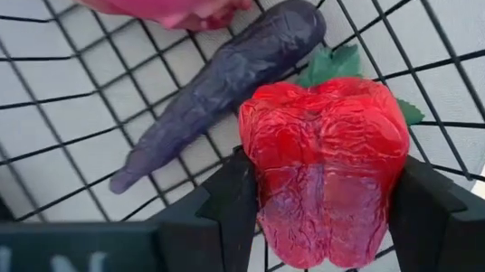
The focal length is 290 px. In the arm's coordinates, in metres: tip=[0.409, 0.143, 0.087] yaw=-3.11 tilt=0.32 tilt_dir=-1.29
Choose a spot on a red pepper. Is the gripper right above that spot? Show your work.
Red pepper: pixel (325, 132)
Going straight down, the gripper lands at: (314, 159)
Offset right in the image ~ 0.002 m
Offset up in the image ~ 0.013 m
Image right, in the arm's axes = (cos(yaw), sin(yaw)) = (cos(-3.11), sin(-3.11)) = (-1.000, -0.032)
Image up, in the arm's axes = (-sin(yaw), cos(yaw)) = (0.032, -1.000)
Move = offset right * image right + offset up * image up = 0.002 * (-1.000, -0.032) + 0.013 * (0.032, -1.000) = (-0.002, -0.013) m
New position = tip + move = (0.409, 0.143) + (-0.002, -0.013) = (0.407, 0.130) m
Length of the move = sqrt((-0.002)**2 + (-0.013)**2) = 0.013 m
Lined up (within 0.02 m)? 0.013 < 0.02, so yes
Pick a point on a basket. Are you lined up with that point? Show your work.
Basket: pixel (91, 63)
Going straight down, the gripper lands at: (314, 159)
Offset right in the image ~ -0.153 m
Offset up in the image ~ 0.045 m
Image right, in the arm's axes = (cos(yaw), sin(yaw)) = (cos(-3.11), sin(-3.11)) = (-1.000, -0.032)
Image up, in the arm's axes = (-sin(yaw), cos(yaw)) = (0.032, -1.000)
Move = offset right * image right + offset up * image up = -0.153 * (-1.000, -0.032) + 0.045 * (0.032, -1.000) = (0.154, -0.040) m
New position = tip + move = (0.409, 0.143) + (0.154, -0.040) = (0.563, 0.103) m
Length of the move = sqrt(0.154**2 + (-0.040)**2) = 0.159 m
Lined up (within 0.02 m)? 0.159 >= 0.02, so no
